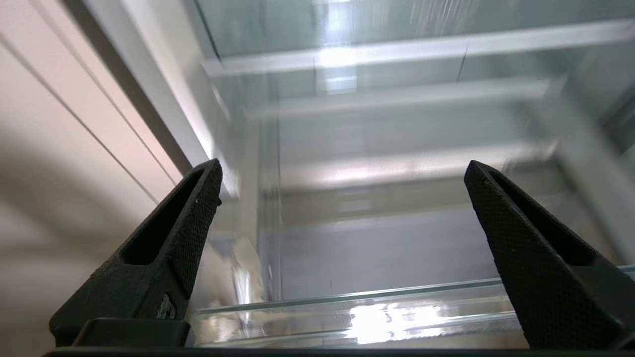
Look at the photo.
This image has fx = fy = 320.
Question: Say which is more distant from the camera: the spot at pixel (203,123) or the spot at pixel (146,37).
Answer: spot at pixel (203,123)

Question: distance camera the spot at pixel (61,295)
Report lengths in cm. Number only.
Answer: 82.1

